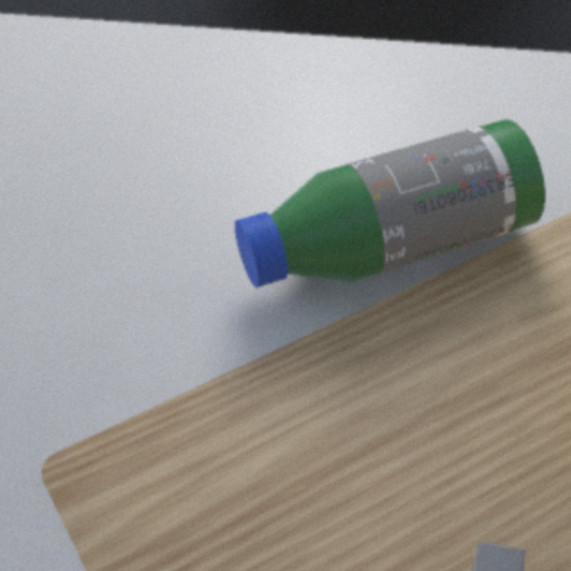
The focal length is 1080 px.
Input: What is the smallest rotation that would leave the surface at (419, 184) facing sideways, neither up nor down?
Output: 66 deg.
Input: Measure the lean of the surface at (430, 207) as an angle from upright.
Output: 41 deg.
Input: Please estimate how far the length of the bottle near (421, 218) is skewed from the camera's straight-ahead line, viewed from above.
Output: 71 deg.
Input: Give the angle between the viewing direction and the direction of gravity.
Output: 40 deg.
